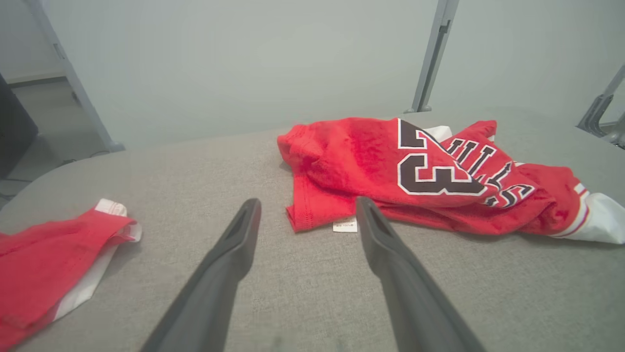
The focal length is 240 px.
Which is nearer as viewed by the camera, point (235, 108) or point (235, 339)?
point (235, 339)

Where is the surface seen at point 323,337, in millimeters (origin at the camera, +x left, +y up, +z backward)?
(-9, -117, -186)

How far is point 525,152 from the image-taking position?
1.215 feet

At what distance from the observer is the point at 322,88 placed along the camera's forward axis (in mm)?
724

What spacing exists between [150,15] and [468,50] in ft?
2.962

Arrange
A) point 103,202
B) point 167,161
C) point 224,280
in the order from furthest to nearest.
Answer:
point 167,161 → point 103,202 → point 224,280

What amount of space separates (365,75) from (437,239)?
2.045 feet

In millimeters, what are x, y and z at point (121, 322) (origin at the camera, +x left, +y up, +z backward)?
(157, -111, -189)

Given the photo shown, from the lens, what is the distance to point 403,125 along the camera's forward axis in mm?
263

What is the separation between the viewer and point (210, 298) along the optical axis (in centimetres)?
6.3

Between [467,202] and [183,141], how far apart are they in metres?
0.760

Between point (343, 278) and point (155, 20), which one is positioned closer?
point (343, 278)

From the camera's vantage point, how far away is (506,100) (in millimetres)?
912

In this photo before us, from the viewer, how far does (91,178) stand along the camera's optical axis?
1.148 ft

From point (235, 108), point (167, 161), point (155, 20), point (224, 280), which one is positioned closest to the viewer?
point (224, 280)

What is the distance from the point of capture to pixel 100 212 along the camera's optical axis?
0.796 ft

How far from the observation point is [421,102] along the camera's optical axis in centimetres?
83.4

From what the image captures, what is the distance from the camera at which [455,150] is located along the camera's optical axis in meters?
0.283

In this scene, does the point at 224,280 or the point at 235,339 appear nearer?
the point at 224,280

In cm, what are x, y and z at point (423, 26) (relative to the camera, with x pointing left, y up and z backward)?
(-32.0, 46.4, -67.1)

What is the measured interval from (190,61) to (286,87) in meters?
0.258

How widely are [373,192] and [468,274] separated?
116 mm

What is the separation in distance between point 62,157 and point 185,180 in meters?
1.436
